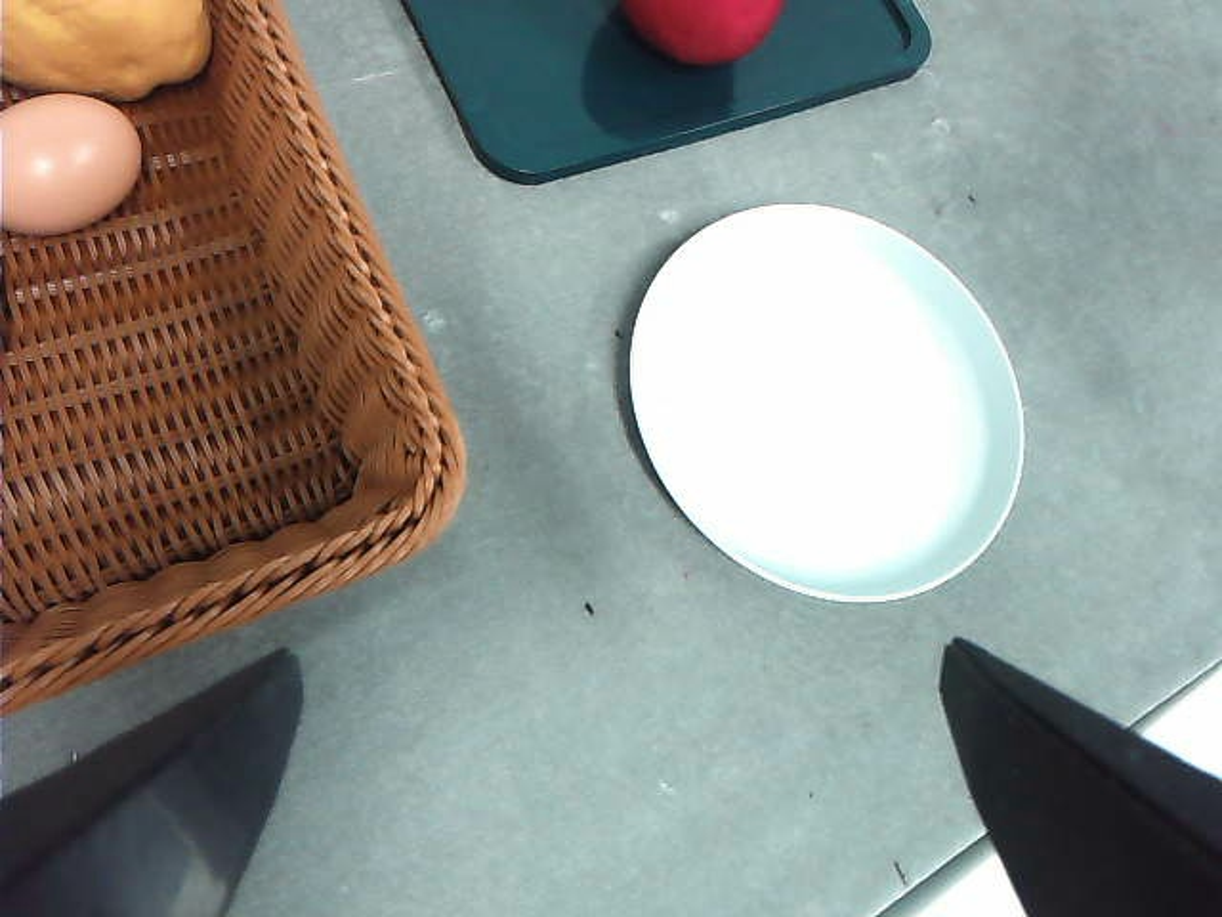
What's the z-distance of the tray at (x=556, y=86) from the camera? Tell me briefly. 415 millimetres.
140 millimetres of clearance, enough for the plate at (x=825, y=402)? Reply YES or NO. NO
